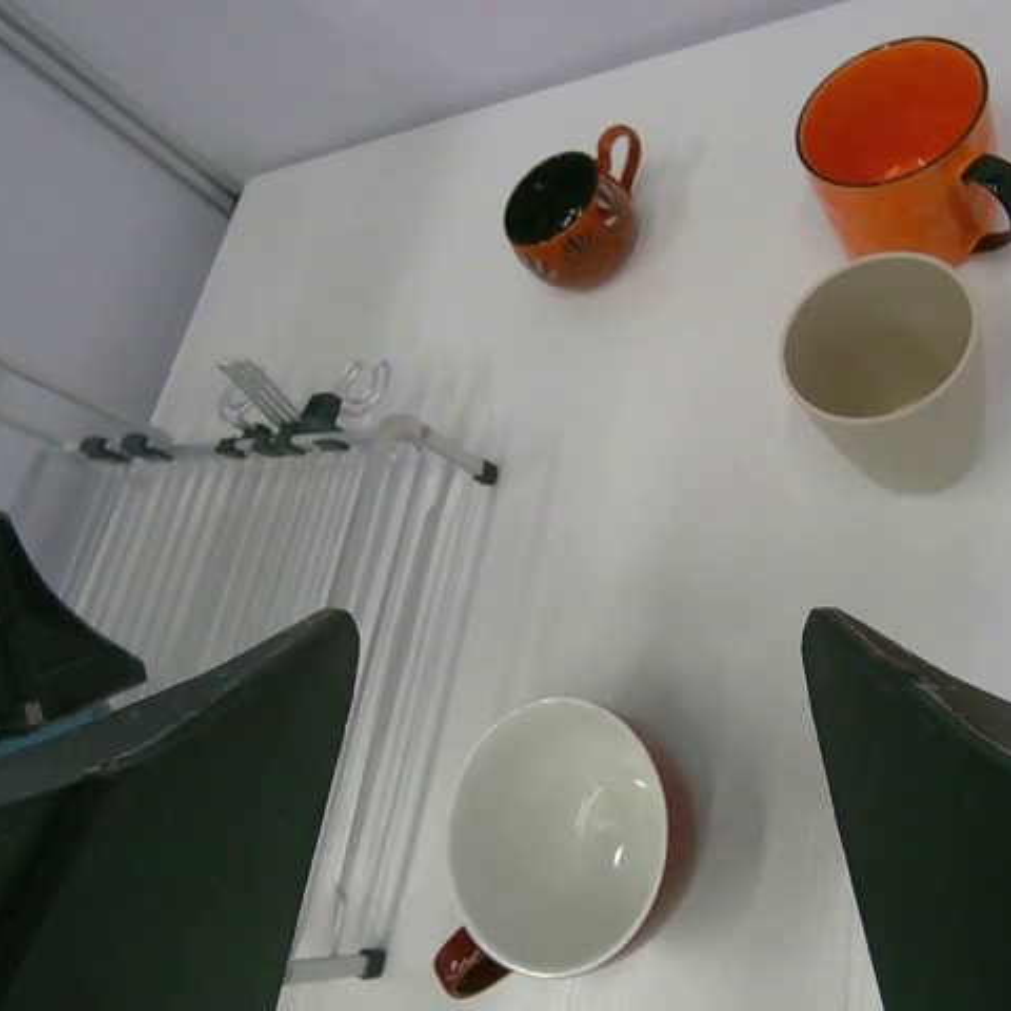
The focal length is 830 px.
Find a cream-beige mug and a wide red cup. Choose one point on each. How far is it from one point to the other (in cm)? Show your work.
Cream-beige mug: at (881, 346), depth ≈ 38.0 cm
Wide red cup: at (571, 809), depth ≈ 41.2 cm
Offset in the image plane ≈ 26.7 cm
Depth offset = 41.2 − 38.0 = 3.2 cm
Distance = √(offset in the image plane² + depth offset²) = √(26.7² + 3.2²) = 26.9 cm
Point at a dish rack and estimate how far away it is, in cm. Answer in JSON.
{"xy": [283, 525], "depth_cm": 63.3}
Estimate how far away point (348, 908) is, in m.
0.478
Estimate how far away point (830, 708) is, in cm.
13.5
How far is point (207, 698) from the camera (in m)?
0.099
